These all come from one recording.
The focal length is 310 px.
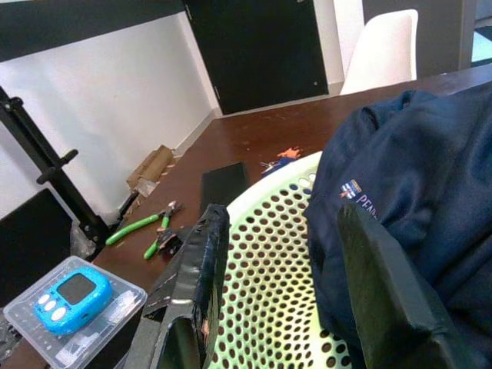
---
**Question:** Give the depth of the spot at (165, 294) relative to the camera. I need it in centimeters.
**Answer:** 6.7 cm

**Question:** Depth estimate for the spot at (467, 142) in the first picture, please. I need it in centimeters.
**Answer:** 18.6 cm

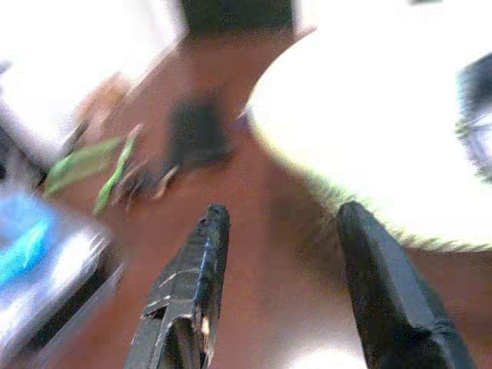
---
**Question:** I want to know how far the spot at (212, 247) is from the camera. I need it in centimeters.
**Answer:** 7.9 cm

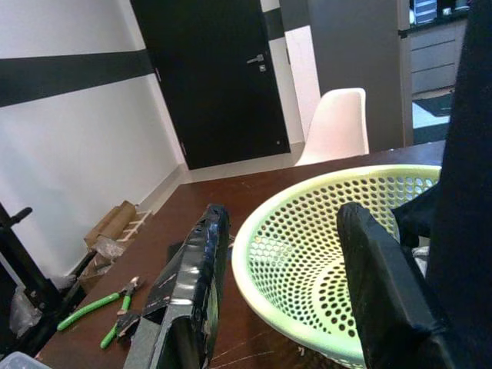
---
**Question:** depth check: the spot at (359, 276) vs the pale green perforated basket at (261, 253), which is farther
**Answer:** the pale green perforated basket at (261, 253)

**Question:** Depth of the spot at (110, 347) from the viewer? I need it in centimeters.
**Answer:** 37.5 cm

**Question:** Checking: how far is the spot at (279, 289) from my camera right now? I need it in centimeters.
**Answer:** 35.2 cm

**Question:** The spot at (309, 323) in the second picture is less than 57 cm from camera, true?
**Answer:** yes

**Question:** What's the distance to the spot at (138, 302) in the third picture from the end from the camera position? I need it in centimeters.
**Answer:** 29.2 cm

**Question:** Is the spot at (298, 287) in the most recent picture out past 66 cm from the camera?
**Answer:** no

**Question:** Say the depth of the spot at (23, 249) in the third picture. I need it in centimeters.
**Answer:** 113.4 cm

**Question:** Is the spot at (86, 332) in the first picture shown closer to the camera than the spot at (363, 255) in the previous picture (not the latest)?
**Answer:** no

